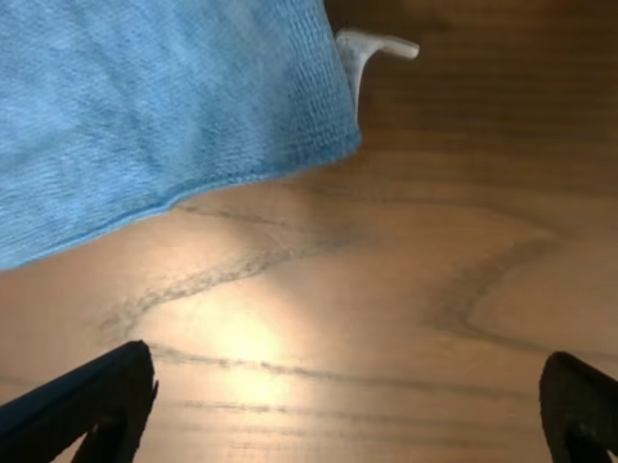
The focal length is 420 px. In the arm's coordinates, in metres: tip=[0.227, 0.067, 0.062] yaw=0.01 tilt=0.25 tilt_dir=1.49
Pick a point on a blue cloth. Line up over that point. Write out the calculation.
Blue cloth: at (124, 104)
Where the gripper would land: (341, 283)
Error right in the image ~ -0.080 m
Error up in the image ~ 0.070 m
Image right, in the arm's axes = (cos(yaw), sin(yaw)) = (cos(0.01), sin(0.01)) = (1.000, 0.010)
Image up, in the arm's axes = (-sin(yaw), cos(yaw)) = (-0.010, 1.000)
Move = error right * image right + error up * image up = -0.080 * (1.000, 0.010) + 0.070 * (-0.010, 1.000) = (-0.081, 0.069) m
New position = tip + move = (0.227, 0.067) + (-0.081, 0.069) = (0.146, 0.136) m
Length of the move = sqrt((-0.081)**2 + 0.069**2) = 0.106 m
Already lined up (within 0.02 m)? 0.106 >= 0.02, so no
